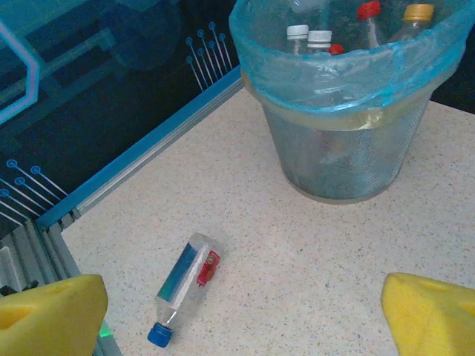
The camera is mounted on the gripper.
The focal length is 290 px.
After rotating the frame by 180°, which direction from the white cap at 319,38, left or right, would you look to find the bottle at 179,298?
right
To switch this shot from landscape to portrait, suppose you rotate it a quarter turn to the right, clockwise. Would the bottle at 179,298 then sit above or below the white cap at 319,38?
above
